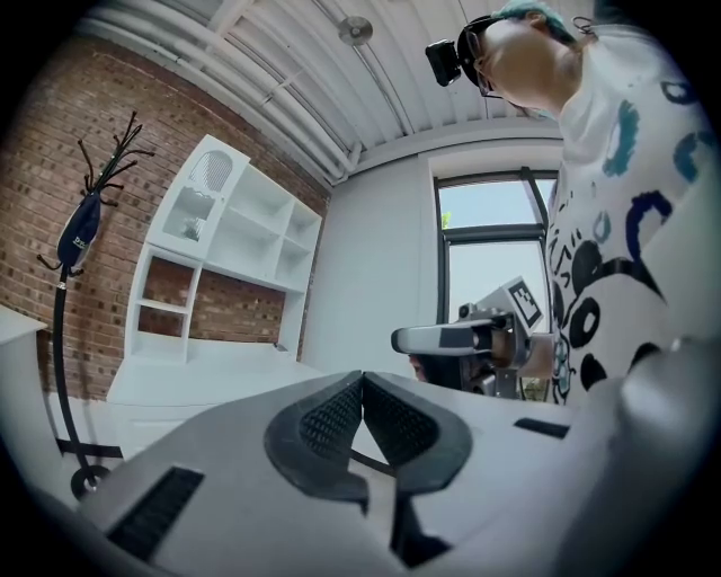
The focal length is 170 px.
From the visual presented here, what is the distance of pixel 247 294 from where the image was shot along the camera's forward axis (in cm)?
110.6

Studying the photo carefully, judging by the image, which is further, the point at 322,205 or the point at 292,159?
the point at 322,205

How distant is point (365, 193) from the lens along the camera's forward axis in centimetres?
161.3

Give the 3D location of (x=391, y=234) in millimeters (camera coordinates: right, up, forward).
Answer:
(247, 435, 1336)

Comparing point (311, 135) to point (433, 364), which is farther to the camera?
point (311, 135)

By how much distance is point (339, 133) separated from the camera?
1.423 metres

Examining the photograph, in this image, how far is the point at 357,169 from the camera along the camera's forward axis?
165.9cm

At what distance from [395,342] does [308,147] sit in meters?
1.752

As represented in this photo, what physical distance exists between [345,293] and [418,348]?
4.233 ft

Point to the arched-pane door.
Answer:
(193, 207)

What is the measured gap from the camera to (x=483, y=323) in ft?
0.528

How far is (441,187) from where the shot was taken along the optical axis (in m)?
1.528

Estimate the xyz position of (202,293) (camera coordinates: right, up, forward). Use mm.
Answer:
(-988, -32, 834)

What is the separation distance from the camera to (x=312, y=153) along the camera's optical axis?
1300 millimetres

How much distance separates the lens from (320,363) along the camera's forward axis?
1.406 meters

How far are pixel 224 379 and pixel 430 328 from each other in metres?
0.838

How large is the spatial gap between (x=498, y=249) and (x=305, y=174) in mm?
1969

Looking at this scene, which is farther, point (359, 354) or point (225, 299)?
point (359, 354)
